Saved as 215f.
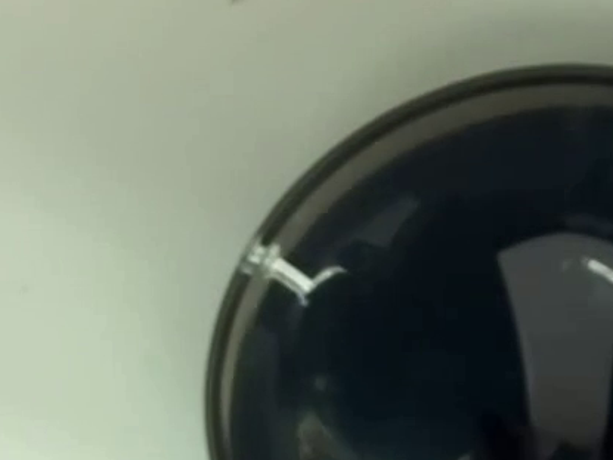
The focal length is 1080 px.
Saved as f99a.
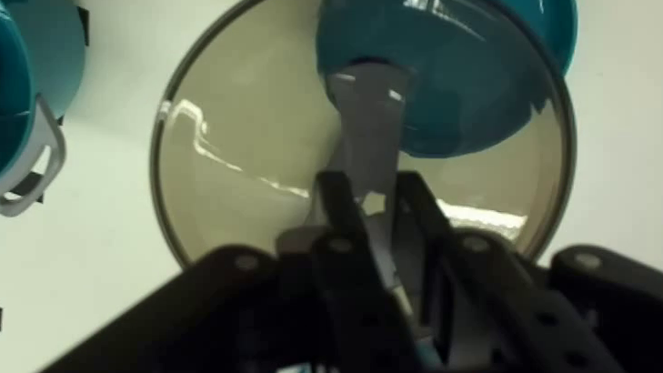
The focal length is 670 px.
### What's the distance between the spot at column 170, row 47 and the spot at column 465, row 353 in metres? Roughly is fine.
0.25 m

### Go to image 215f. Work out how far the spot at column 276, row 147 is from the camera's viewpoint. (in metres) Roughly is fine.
0.20 m

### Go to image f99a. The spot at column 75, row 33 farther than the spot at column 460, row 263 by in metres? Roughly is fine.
0.18 m

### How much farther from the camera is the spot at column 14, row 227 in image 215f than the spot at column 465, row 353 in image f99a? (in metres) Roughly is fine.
0.09 m

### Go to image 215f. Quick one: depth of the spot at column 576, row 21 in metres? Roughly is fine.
0.19 m

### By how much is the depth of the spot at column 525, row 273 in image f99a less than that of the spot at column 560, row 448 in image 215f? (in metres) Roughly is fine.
0.04 m

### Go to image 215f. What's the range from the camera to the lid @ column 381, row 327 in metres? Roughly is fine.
0.18 m

